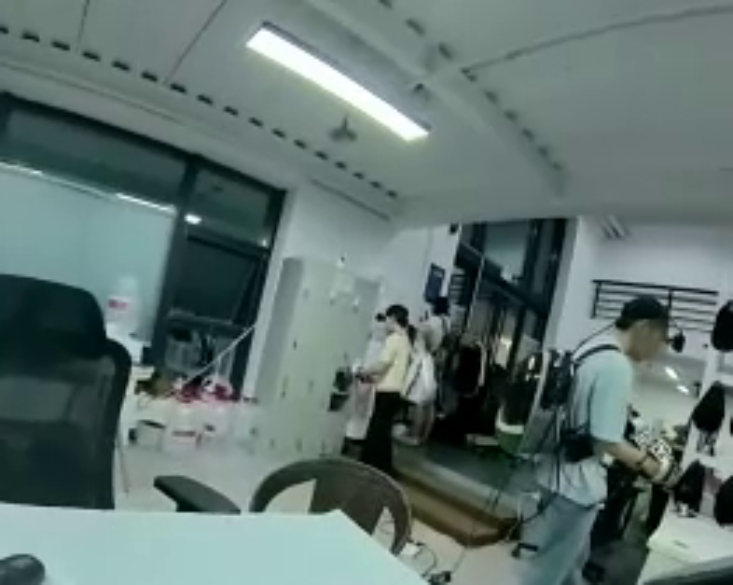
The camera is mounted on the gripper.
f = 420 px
(1) What's the camera depth reading for the surface at (334, 438)?
[A] 5.47 meters [B] 3.81 meters [C] 1.85 meters [D] 2.66 meters
Solution: [B] 3.81 meters
(2) What's the camera depth reading for the surface at (451, 250)?
[A] 10.45 meters [B] 5.29 meters [C] 2.68 meters [D] 1.36 meters
Solution: [B] 5.29 meters
(3) What's the camera depth reading for the surface at (225, 121)?
[A] 3.53 meters [B] 7.10 meters [C] 1.75 meters [D] 14.30 meters
Solution: [A] 3.53 meters
(4) What's the camera depth reading for the surface at (107, 239)?
[A] 1.51 meters [B] 3.25 meters [C] 0.33 meters [D] 0.70 meters
Solution: [B] 3.25 meters
